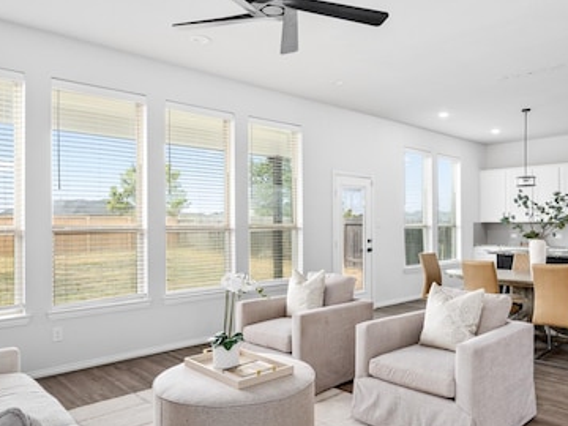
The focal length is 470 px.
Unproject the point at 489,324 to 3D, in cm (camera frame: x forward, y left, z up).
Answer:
(304, -138, -75)

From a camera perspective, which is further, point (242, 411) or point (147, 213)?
point (147, 213)

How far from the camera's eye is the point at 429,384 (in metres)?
2.73

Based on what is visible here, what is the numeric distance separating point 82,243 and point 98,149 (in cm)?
92

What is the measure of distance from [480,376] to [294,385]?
105 cm

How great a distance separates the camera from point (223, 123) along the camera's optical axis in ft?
18.6

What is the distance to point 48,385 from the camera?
4126 millimetres

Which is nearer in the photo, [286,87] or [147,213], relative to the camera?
[147,213]

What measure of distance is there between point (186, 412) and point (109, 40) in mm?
3608

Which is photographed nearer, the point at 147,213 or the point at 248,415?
the point at 248,415

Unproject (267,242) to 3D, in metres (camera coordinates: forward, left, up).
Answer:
(6.02, 0.19, -0.37)

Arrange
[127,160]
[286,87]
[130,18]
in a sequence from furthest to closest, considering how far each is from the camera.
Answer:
1. [286,87]
2. [127,160]
3. [130,18]

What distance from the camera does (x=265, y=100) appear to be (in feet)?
19.8

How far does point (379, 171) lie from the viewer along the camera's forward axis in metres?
7.38

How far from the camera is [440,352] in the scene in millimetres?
3040

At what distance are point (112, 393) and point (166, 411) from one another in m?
1.70

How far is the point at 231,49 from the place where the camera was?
4.73 m

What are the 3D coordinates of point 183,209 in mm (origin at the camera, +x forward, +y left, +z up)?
(5295, 1066, 37)

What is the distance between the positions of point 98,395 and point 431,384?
2604mm

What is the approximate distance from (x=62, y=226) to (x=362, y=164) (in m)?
4.18

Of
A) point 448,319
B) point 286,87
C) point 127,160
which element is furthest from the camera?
point 286,87

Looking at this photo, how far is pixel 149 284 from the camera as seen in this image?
197 inches

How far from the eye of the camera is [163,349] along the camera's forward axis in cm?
507
